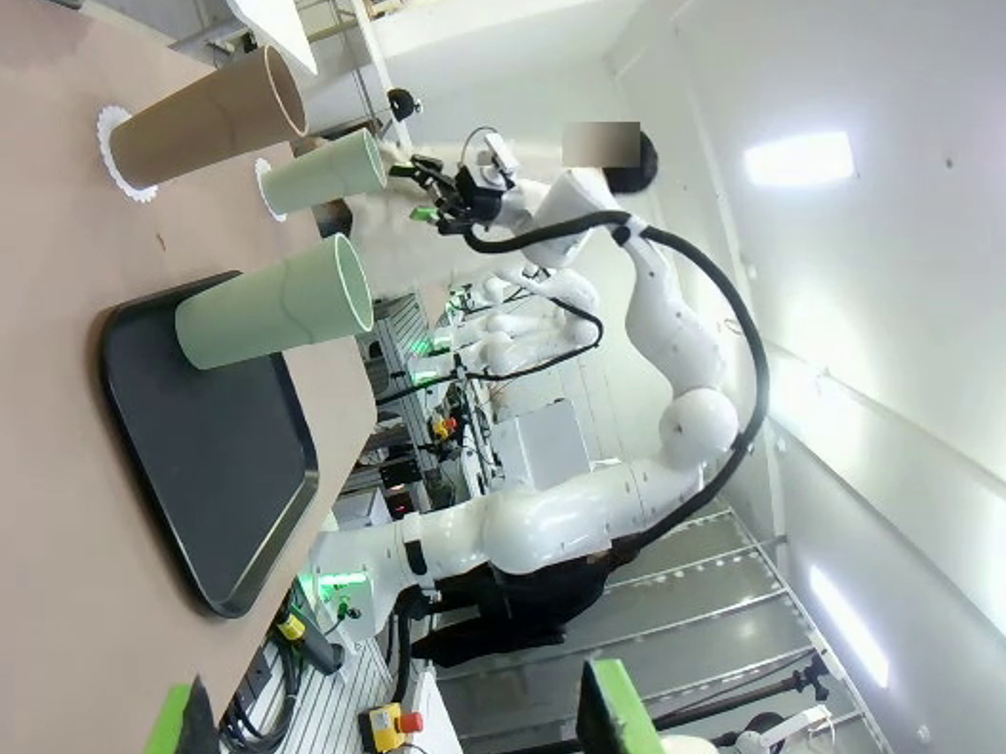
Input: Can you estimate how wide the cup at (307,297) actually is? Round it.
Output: around 7 cm
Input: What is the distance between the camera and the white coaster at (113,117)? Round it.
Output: around 53 cm
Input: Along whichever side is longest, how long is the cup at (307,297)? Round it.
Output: around 17 cm
